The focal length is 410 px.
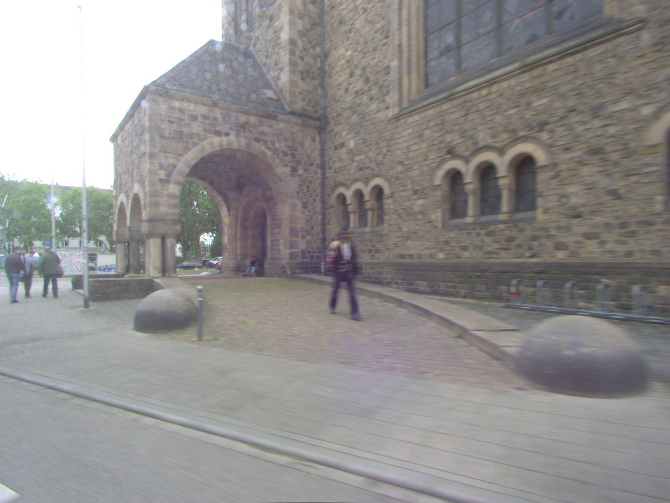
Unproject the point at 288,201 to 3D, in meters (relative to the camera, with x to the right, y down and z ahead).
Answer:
(-1.92, -1.92, 16.55)

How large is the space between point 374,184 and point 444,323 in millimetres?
8259

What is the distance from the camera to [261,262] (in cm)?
1855

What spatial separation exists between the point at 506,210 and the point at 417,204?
9.72 ft

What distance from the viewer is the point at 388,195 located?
14.5 meters

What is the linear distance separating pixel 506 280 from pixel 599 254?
214 centimetres

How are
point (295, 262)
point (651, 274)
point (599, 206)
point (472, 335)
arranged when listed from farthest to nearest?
1. point (295, 262)
2. point (599, 206)
3. point (651, 274)
4. point (472, 335)

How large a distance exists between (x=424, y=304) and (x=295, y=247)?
849 centimetres

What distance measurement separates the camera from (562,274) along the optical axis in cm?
992

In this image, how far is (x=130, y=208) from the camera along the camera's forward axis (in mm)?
15892

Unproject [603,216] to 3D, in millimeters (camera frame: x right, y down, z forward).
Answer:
(5832, -729, 9406)

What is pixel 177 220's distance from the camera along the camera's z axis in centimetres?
1371

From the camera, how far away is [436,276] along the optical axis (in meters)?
12.8

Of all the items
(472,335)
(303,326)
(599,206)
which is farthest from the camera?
(599,206)

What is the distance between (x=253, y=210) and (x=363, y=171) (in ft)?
22.2

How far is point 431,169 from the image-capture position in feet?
43.0

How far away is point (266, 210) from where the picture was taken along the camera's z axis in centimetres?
2001

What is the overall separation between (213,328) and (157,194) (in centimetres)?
730

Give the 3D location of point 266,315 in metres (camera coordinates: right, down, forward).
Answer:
(-1.51, 1.36, 8.96)

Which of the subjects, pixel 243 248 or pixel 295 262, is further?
pixel 243 248

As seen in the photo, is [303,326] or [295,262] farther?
[295,262]

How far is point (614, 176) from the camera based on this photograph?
9255 mm

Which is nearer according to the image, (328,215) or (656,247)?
(656,247)
